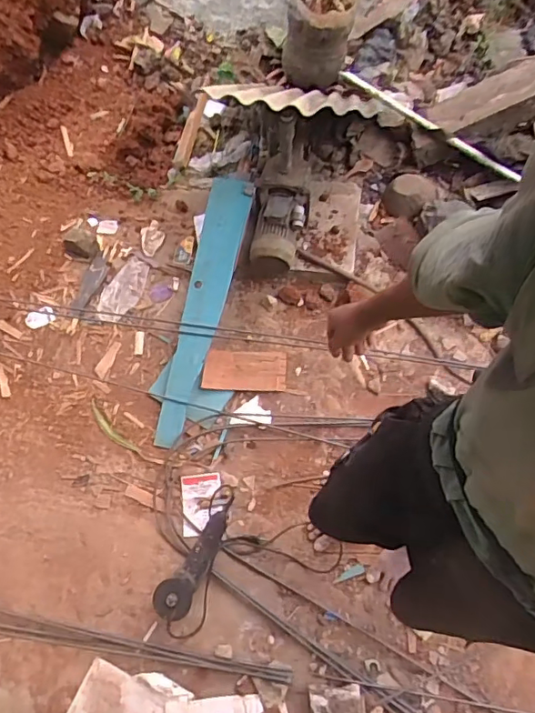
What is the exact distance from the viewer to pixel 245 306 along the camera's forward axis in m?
1.766

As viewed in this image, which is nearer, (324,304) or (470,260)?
(470,260)

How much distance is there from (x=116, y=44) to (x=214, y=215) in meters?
1.154

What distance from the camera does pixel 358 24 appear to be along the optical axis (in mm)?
2509

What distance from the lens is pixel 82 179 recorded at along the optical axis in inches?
79.90

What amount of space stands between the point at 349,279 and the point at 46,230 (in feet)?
3.570

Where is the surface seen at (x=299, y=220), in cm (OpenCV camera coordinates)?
(10.0, -42.2, 165.5)

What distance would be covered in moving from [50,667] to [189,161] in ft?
5.728

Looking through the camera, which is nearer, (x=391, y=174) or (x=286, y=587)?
(x=286, y=587)

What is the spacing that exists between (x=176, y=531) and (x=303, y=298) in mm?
824

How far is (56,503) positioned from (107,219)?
101.7 centimetres

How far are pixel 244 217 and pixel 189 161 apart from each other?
0.557 meters

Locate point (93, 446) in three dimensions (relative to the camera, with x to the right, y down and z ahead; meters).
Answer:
(-0.527, 0.271, 1.611)

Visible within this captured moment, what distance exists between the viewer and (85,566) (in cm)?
145.6

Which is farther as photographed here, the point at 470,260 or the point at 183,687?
the point at 183,687

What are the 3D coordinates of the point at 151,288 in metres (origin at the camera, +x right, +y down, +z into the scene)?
(-0.391, -0.229, 1.797)

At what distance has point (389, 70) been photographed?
2370 mm

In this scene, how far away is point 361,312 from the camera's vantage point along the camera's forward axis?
74.7 centimetres

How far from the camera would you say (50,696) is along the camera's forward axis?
4.359ft

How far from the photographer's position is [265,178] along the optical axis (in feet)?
5.592

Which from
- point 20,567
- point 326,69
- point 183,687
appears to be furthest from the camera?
point 326,69

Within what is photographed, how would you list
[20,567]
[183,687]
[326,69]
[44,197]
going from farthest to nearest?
[326,69], [44,197], [20,567], [183,687]

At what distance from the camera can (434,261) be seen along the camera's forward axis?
37.3cm
